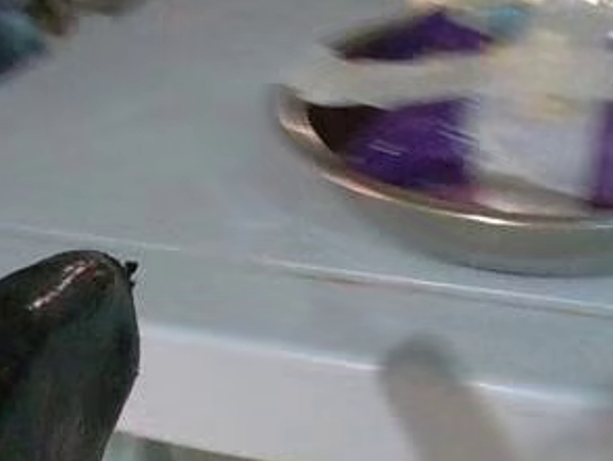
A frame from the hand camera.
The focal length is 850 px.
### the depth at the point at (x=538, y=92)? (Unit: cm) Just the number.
24.7

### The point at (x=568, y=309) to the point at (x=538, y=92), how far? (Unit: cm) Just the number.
6.8

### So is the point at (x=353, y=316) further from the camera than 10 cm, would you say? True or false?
true

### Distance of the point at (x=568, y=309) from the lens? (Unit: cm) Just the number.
21.7

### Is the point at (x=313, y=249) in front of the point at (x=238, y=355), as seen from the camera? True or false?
false

